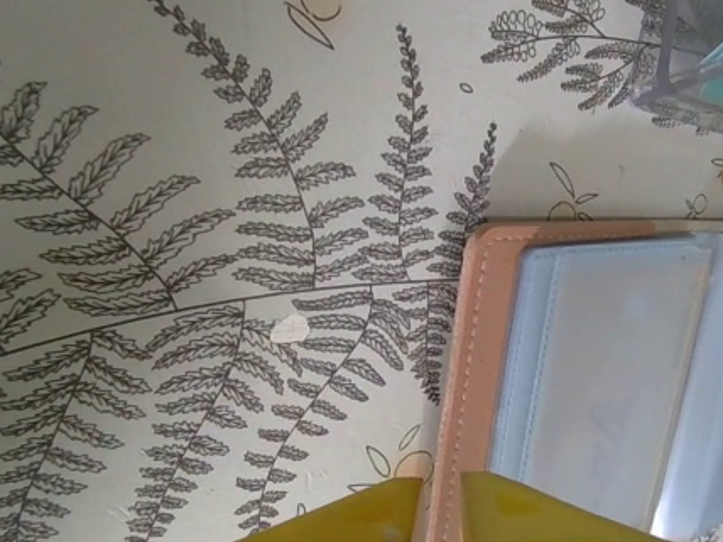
What's the z-distance of the table at pixel (139, 113) from the camera?
[1] 5 centimeters
[2] 3 centimeters
[3] 20 centimeters
[4] 10 centimeters
Answer: 4
does the card holder at pixel (646, 367) exceed 28 centimeters in distance from the camera
[1] No
[2] Yes
Answer: 1
Range to the spot at (652, 402)?
[1] 31 centimeters
[2] 5 centimeters
[3] 17 centimeters
[4] 9 centimeters
Answer: 3
From this vantage point, how far off is the spot at (357, 205)?
[1] 7 centimeters
[2] 12 centimeters
[3] 4 centimeters
[4] 2 centimeters
Answer: 2
